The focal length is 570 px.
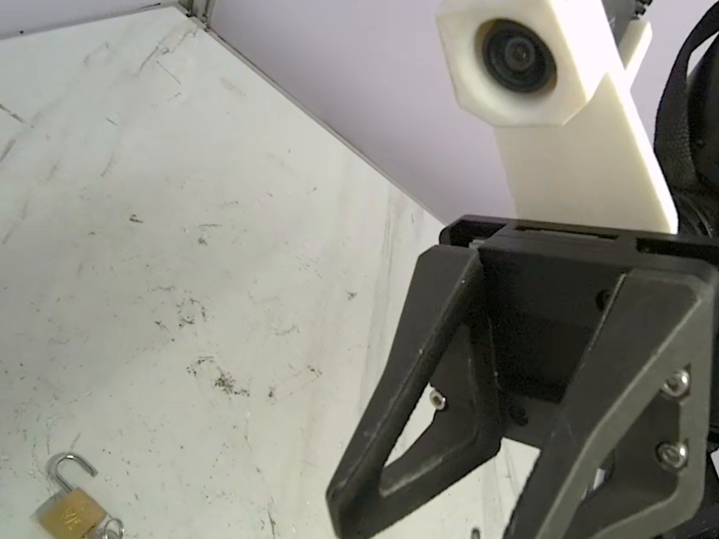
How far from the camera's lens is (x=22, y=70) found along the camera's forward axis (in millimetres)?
620

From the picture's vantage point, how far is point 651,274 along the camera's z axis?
13.7cm

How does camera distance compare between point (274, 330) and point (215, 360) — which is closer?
point (215, 360)

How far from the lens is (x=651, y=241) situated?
0.150 meters

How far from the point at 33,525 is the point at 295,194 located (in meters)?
0.369

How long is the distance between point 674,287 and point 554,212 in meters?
0.050

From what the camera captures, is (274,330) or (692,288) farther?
(274,330)

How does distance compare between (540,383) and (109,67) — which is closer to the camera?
(540,383)

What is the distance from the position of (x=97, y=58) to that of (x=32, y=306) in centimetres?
30.4

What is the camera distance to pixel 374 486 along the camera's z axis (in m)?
0.142

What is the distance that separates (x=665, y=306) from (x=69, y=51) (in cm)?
68.0

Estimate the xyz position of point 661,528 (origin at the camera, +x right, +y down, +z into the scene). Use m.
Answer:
(0.079, 0.064, 0.139)

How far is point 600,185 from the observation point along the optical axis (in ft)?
0.503

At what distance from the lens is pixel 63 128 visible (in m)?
0.593

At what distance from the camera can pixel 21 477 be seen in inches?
15.89

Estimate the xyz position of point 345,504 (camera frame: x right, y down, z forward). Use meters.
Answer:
(-0.002, 0.050, 0.135)

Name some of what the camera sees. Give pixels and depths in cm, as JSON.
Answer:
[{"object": "brass padlock", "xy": [73, 512], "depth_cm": 39.2}]

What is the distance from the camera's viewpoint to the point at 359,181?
720 mm
